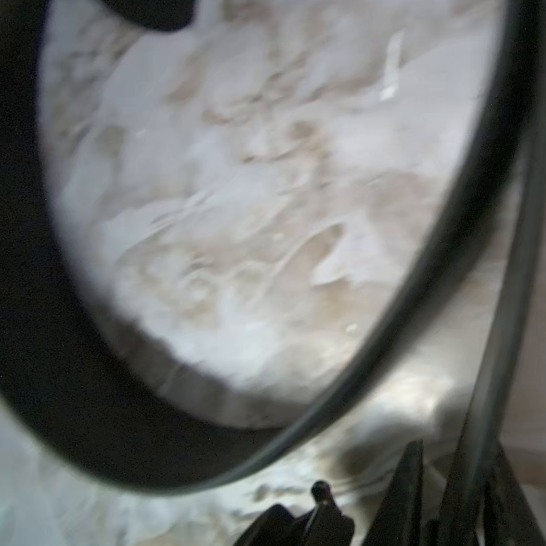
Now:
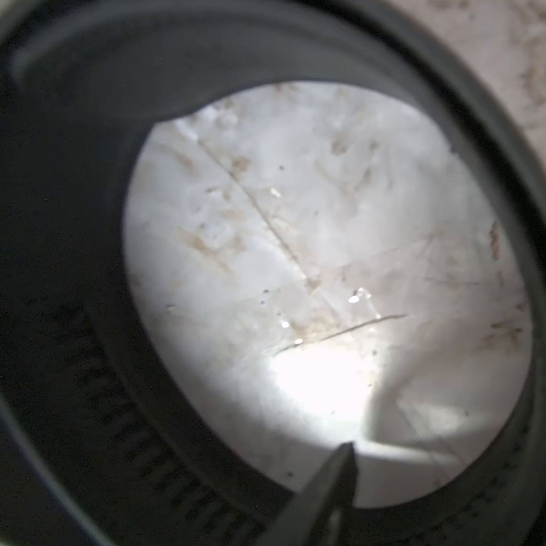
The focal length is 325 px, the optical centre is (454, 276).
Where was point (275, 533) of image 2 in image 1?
moved
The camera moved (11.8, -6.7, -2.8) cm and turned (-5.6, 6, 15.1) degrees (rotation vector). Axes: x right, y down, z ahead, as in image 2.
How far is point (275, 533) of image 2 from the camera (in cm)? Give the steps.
Match in image 1: it moved, so can't triangulate
Estimated depth ≈ 5.9 cm
